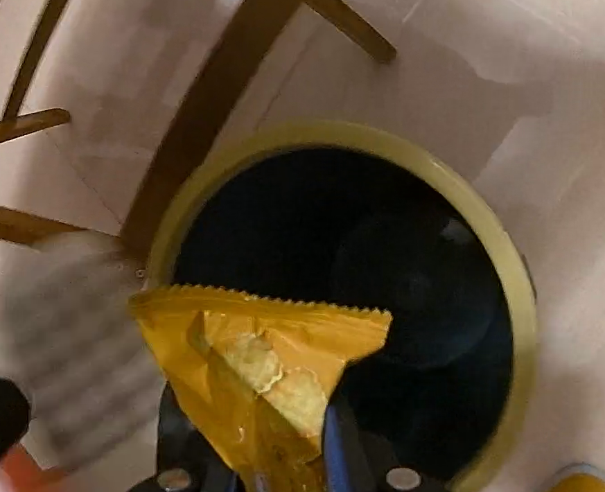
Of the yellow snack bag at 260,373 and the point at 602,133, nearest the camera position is the yellow snack bag at 260,373.
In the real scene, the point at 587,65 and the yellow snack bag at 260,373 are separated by 43 centimeters, point to point.
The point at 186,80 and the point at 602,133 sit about 53 centimeters from each other.
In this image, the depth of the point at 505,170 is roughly 38 centimeters.
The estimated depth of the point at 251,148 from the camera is 23 centimeters.
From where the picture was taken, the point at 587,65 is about 33 centimeters away.
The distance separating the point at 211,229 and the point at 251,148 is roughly 7 centimeters.
